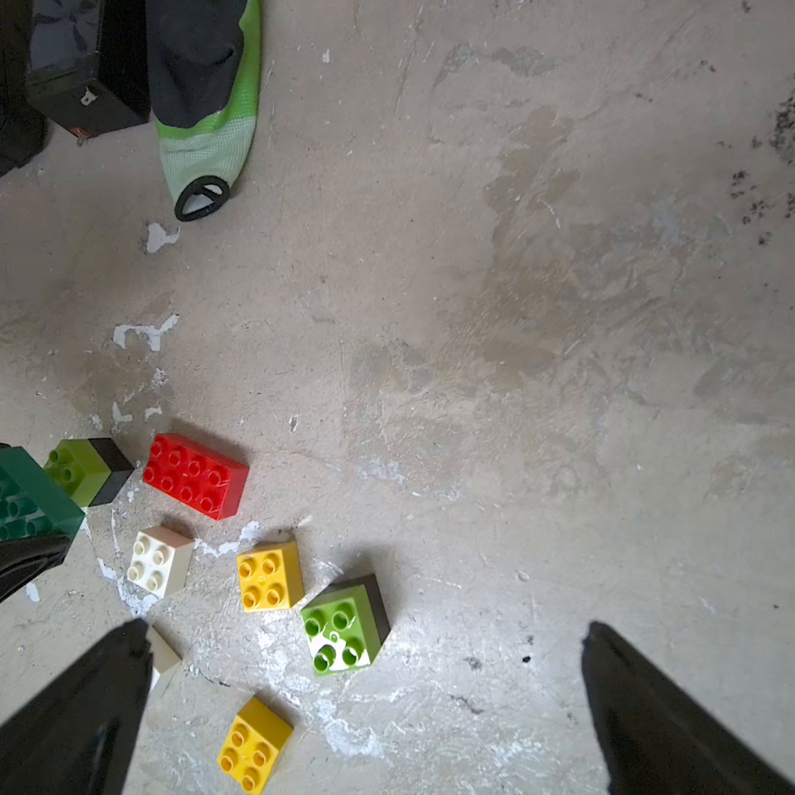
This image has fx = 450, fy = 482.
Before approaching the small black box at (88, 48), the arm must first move 180 mm left and 147 mm up.
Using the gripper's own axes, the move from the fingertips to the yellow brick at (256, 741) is 59 mm left, 195 mm down and 86 mm forward.
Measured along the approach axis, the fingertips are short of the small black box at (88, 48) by 297 mm.
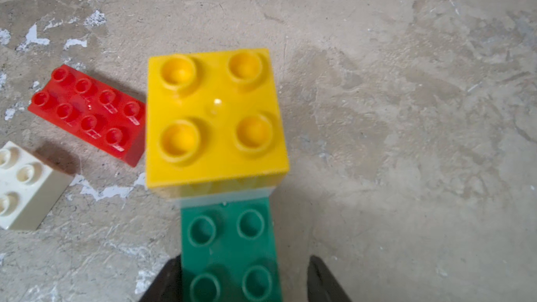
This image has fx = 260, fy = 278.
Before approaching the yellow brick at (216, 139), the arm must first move 6 mm left and 58 mm up.
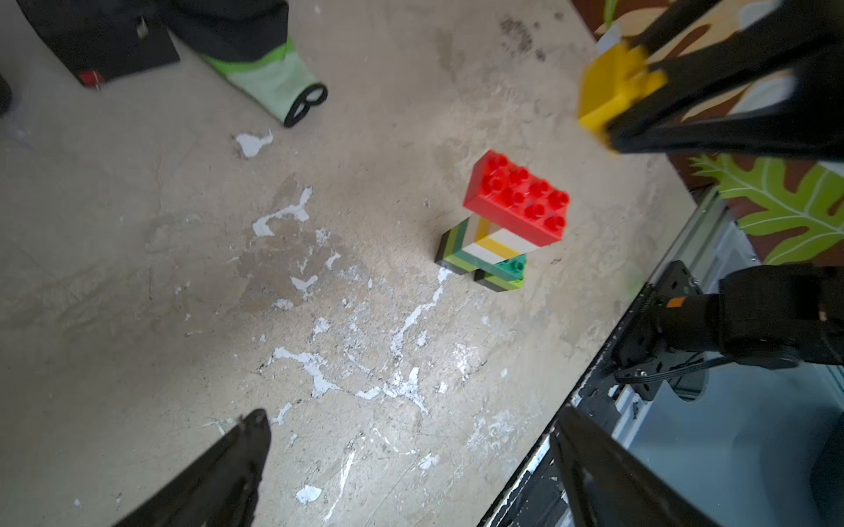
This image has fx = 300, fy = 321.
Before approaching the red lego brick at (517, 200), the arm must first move 59 mm right and 37 mm up.
